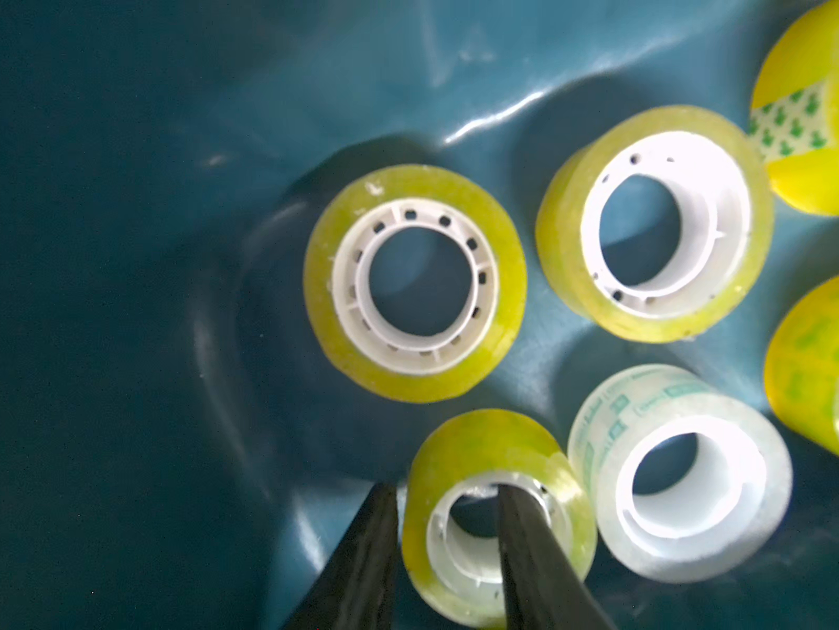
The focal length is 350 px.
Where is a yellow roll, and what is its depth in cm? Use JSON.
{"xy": [837, 326], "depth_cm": 8.8}
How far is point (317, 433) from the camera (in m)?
0.10
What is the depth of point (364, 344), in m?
0.09
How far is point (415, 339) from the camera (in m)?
0.09
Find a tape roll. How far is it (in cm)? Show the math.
Pixel: (679, 145)
Edges: (600, 138), (720, 318)
Size in the image = sqrt((720 - 600)^2 + (318 - 138)^2) = 216 px
Actual size: about 4.9 cm
Depth = focal length * actual size / size in the image = 350 * 4.9 / 216 = 7.9 cm
